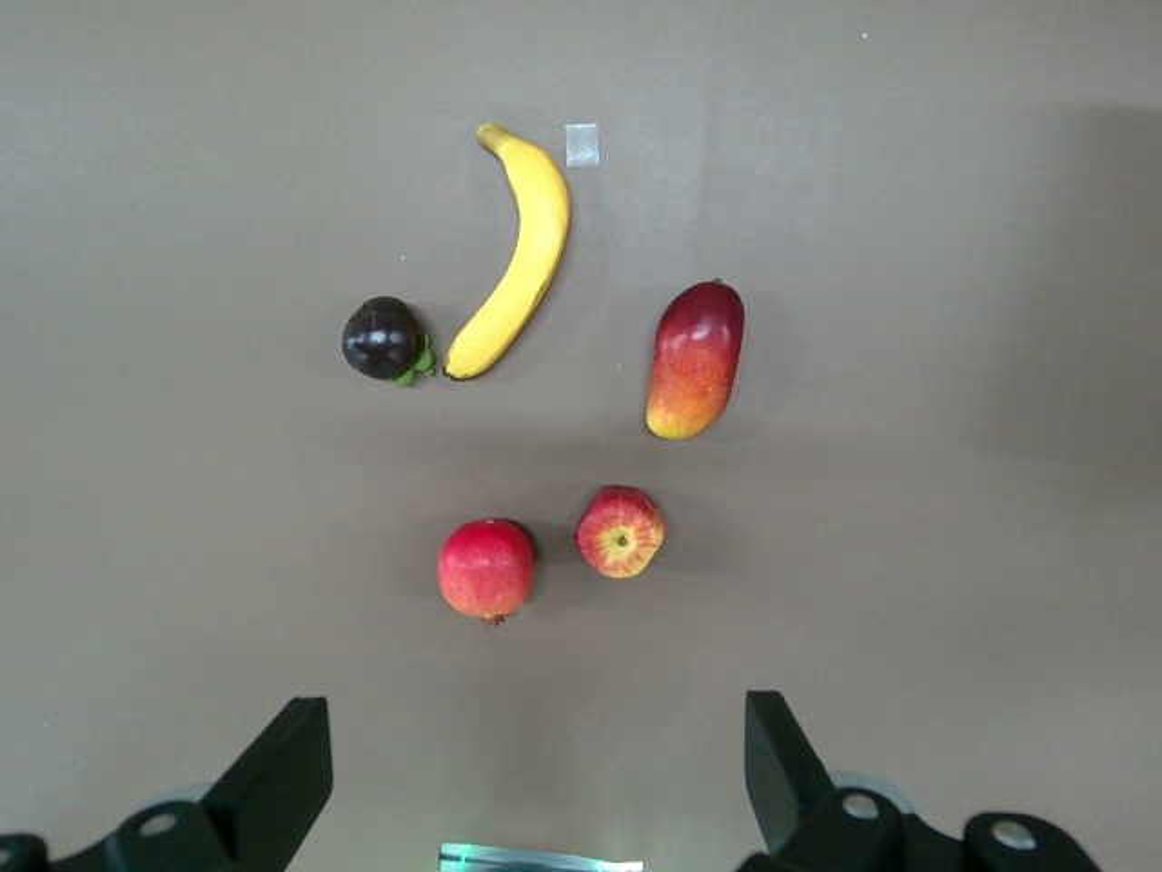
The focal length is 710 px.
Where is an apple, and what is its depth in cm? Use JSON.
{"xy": [620, 535], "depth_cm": 53.8}
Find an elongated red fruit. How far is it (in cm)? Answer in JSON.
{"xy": [699, 327], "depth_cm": 50.3}
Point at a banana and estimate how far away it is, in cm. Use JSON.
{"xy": [538, 186], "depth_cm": 51.0}
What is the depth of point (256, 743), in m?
0.13
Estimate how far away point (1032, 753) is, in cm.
62.1
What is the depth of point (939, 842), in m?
0.10
